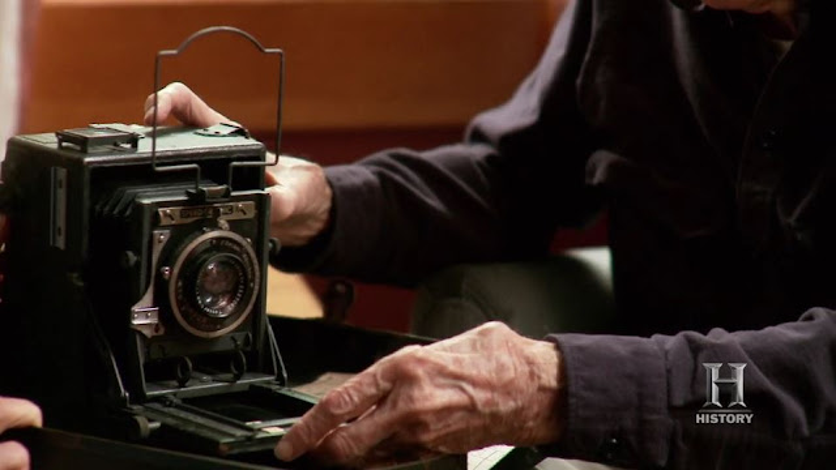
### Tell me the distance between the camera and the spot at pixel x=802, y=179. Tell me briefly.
Maybe 1.6 meters.

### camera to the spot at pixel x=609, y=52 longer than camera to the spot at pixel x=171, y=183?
Yes.

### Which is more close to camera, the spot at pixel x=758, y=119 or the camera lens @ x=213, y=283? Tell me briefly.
Should be the camera lens @ x=213, y=283.

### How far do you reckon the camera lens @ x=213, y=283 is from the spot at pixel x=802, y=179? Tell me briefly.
About 0.4 meters, straight-line.

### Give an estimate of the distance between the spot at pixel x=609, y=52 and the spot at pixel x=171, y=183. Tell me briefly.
It's about 0.5 meters.

